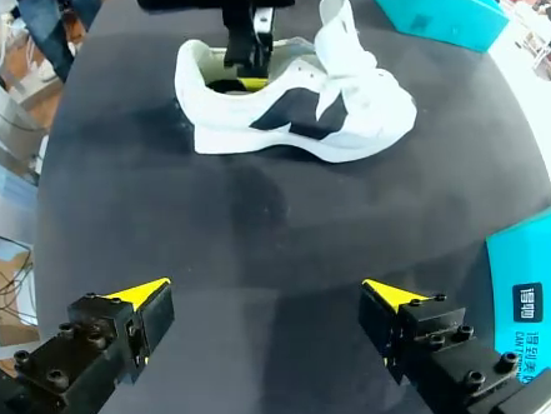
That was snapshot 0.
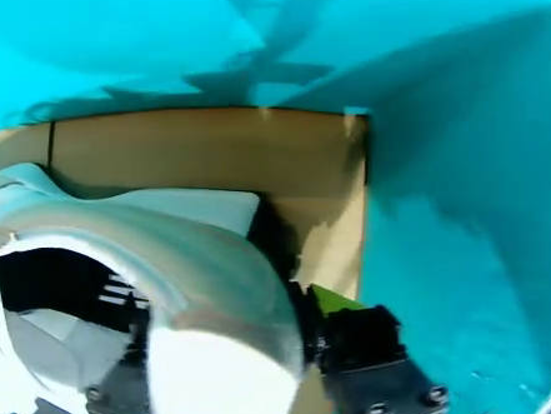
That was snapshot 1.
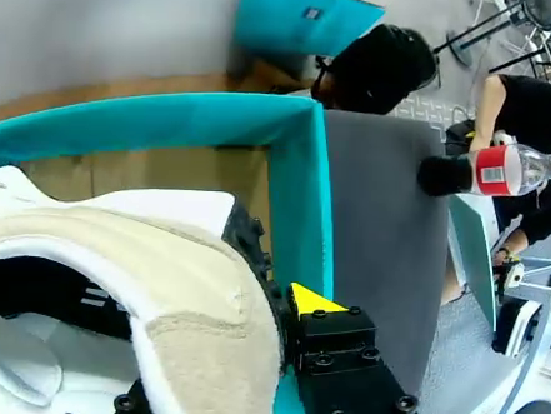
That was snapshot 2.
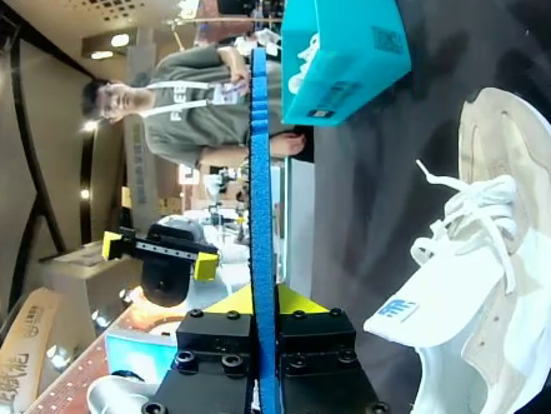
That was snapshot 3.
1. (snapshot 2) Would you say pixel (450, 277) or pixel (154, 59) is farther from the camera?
pixel (154, 59)
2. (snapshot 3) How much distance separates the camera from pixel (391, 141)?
approx. 38.6 cm
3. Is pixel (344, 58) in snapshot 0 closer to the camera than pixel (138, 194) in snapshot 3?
yes
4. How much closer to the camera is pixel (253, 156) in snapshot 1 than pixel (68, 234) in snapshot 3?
456.7 cm
